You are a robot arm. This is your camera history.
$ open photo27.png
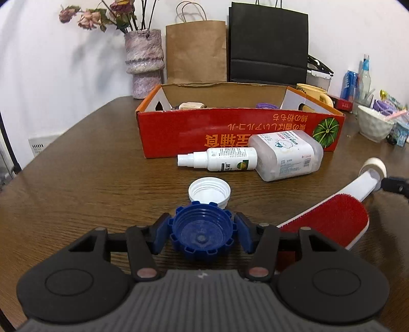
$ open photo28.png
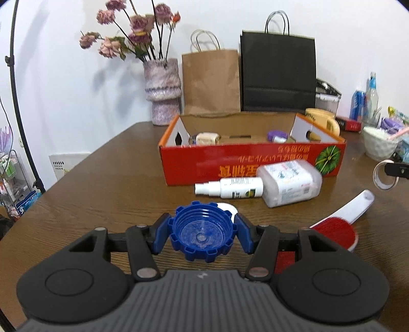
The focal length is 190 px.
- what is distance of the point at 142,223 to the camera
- 0.233 meters
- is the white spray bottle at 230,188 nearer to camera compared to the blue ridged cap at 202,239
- No
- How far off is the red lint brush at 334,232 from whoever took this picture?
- 0.157 meters
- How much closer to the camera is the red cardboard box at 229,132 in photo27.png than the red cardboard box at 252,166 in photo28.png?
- 0.041 meters
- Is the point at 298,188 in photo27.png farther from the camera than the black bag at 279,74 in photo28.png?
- No
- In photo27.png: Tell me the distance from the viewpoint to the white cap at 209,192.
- 0.182 meters
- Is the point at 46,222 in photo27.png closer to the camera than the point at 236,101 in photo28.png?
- Yes
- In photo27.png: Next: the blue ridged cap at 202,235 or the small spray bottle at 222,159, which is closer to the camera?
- The blue ridged cap
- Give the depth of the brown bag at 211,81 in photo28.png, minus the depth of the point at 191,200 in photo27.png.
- 0.426 meters
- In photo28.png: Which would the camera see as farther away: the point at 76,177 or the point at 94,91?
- The point at 94,91
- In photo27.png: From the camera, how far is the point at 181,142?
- 0.249 meters
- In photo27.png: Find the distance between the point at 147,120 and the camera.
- 0.225 meters
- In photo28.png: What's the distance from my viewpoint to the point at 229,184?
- 0.257 meters
